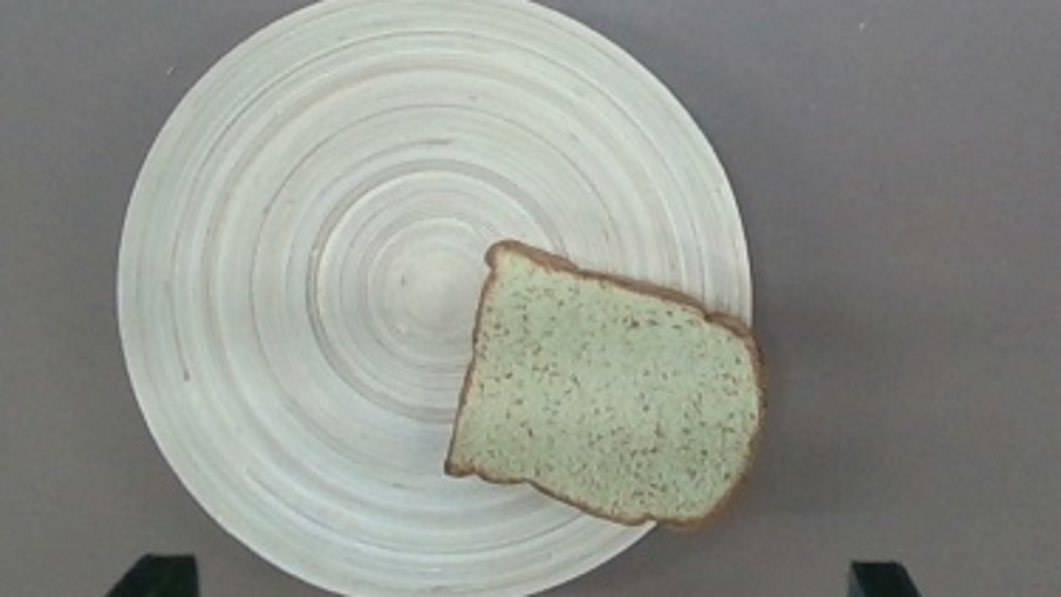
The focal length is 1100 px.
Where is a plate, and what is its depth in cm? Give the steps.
Pixel: (326, 185)
Edges: (288, 571), (556, 12)
Size in pixels = √((556 - 288)² + (571 - 12)²) = 620 px
Actual size ≈ 30.2 cm
Distance = focal length × actual size / size in pixels = 1100 × 30.2 / 620 = 53.6 cm
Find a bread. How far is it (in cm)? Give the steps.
Pixel: (609, 394)
Edges: (473, 355), (756, 436)
Size in pixels = √((756 - 473)² + (436 - 355)²) = 294 px
Actual size ≈ 13.8 cm
Distance = focal length × actual size / size in pixels = 1100 × 13.8 / 294 = 51.6 cm
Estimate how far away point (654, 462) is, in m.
0.503
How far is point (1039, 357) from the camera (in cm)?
54.9
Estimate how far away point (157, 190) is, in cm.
51.4
